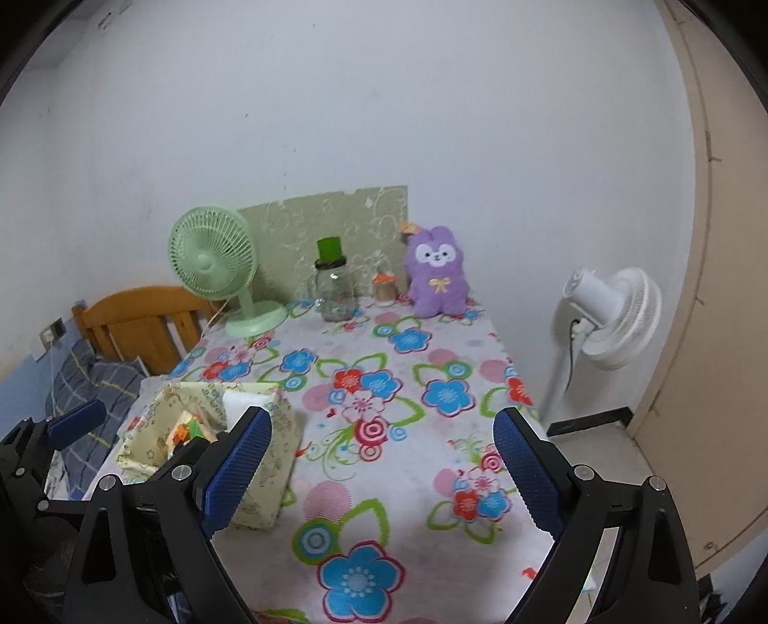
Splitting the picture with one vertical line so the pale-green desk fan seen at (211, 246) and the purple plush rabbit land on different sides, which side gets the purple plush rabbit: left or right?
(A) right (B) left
A
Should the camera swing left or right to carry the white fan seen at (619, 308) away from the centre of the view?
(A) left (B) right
A
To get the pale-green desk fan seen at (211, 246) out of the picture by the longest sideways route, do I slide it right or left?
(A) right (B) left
A
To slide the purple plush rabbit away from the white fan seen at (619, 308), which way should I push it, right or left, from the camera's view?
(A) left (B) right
A
